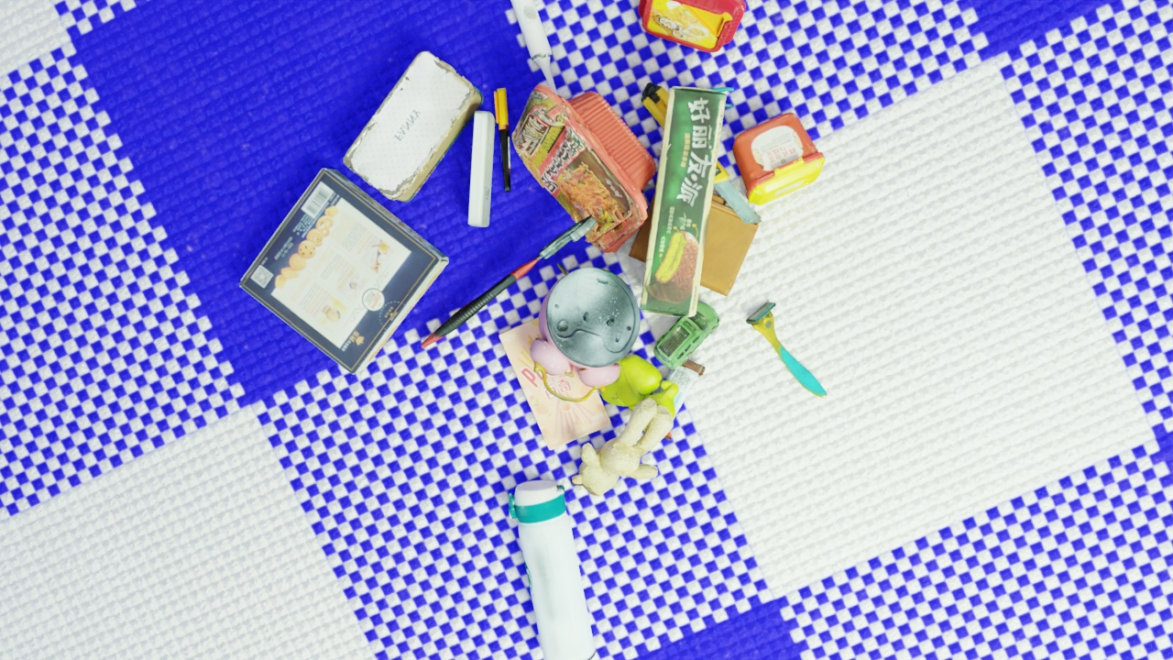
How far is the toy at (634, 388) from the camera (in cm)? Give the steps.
Endpoints: (600, 389), (675, 403)
True span ≈ 9.3 cm
Span in the image = sqrt((675 - 600)^2 + (403 - 389)^2) = 76 px
Focal length ≈ 840 px
Depth = focal length * true span / span in the image = 840 * 9.3 / 76 = 102.8 cm
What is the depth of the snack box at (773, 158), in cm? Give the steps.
Endpoints: (745, 188), (822, 153)
True span ≈ 9.8 cm
Span in the image = sqrt((822 - 745)^2 + (188 - 153)^2) = 85 px
Depth = focal length * true span / span in the image = 840 * 9.8 / 85 = 96.8 cm
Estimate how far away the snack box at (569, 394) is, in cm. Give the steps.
Endpoints: (529, 320), (582, 438)
True span ≈ 15.9 cm
Span in the image = sqrt((582 - 529)^2 + (438 - 320)^2) = 129 px
Depth = focal length * true span / span in the image = 840 * 15.9 / 129 = 103.5 cm
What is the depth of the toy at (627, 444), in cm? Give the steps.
Endpoints: (574, 484), (669, 411)
True span ≈ 14.2 cm
Span in the image = sqrt((669 - 574)^2 + (484 - 411)^2) = 120 px
Depth = focal length * true span / span in the image = 840 * 14.2 / 120 = 99.4 cm
